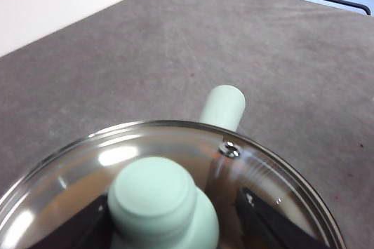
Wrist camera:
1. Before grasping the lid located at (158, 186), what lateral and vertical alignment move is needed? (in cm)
Left by 0.6 cm, then up by 1.5 cm.
